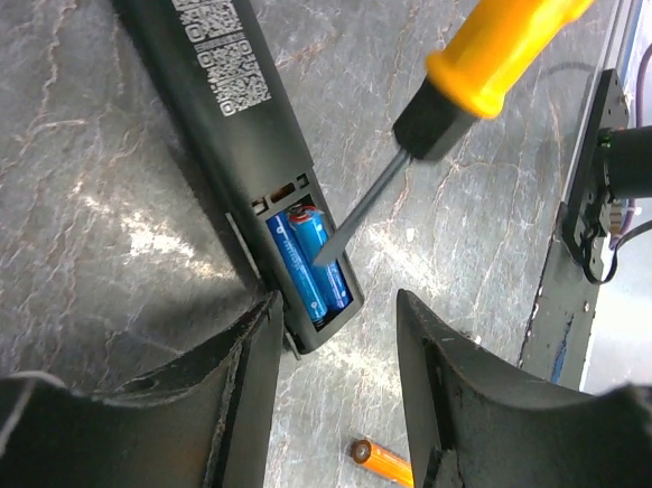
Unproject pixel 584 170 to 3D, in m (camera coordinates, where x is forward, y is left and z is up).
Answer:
(0.361, -0.219, 0.062)

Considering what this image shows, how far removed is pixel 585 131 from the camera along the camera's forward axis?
0.382 metres

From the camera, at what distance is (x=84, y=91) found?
0.395ft

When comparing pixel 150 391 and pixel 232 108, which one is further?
pixel 232 108

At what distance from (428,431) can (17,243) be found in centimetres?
10.8

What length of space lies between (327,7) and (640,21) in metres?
0.516

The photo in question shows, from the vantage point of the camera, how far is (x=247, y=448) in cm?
9.7

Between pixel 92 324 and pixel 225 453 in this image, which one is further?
pixel 92 324

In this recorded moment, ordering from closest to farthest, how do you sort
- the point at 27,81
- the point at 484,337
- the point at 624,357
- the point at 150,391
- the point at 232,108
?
1. the point at 150,391
2. the point at 27,81
3. the point at 232,108
4. the point at 484,337
5. the point at 624,357

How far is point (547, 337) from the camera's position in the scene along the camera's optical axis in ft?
1.063

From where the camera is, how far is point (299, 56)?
16.9 centimetres

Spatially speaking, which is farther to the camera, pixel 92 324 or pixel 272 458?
pixel 272 458

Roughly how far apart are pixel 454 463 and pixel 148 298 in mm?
97

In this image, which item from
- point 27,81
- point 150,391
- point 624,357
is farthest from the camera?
point 624,357

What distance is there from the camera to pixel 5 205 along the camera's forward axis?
4.31 inches

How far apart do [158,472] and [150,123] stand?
0.342ft

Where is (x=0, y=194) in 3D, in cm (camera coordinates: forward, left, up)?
(10.9, 7.9, 1.2)

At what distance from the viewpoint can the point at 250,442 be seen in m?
0.101

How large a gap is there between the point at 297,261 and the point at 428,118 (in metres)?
0.077

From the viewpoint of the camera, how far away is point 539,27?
0.243 ft

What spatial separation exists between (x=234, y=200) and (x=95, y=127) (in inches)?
1.66

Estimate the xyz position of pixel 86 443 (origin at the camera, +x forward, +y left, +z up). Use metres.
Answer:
(0.043, 0.023, -0.019)

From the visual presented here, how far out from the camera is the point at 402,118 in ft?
0.308
